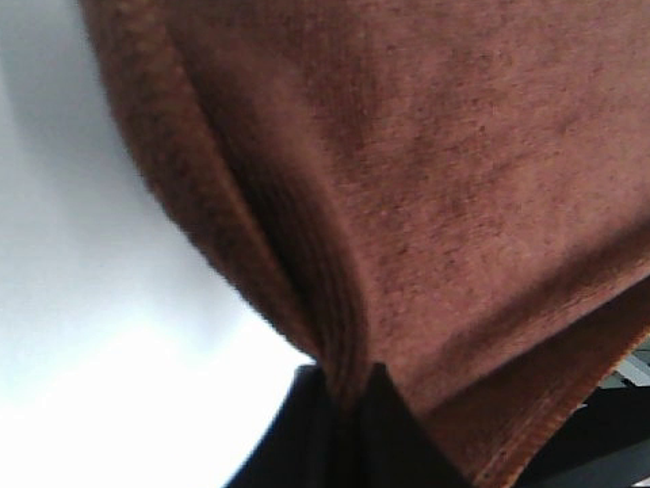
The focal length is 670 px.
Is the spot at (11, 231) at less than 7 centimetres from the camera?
no

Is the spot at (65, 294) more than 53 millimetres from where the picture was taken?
yes

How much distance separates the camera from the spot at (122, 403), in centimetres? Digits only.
14.6

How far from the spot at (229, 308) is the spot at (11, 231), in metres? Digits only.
0.053

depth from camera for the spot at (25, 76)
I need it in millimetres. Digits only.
99

